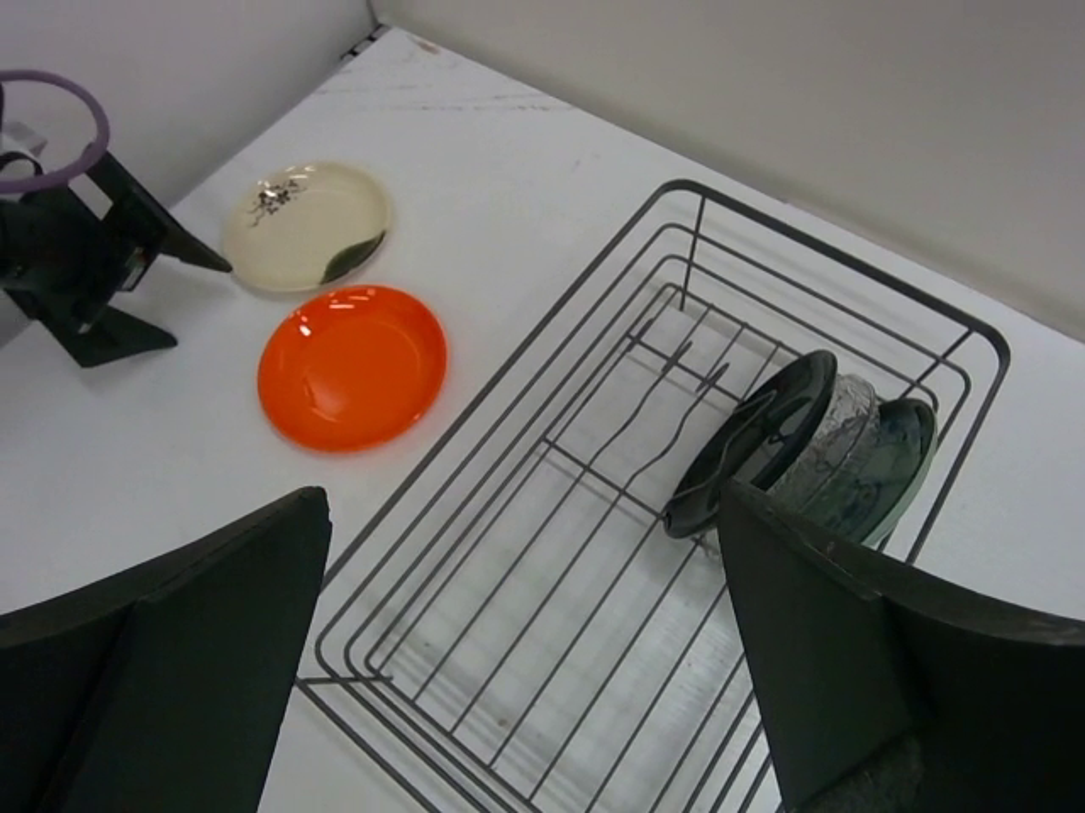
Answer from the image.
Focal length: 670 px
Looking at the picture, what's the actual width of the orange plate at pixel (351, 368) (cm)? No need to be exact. Around 15 cm.
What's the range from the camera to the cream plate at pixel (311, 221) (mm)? Around 617 mm.
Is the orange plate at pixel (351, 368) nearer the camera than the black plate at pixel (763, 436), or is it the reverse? The black plate.
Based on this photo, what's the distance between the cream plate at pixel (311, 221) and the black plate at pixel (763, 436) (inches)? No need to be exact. Around 18 in.
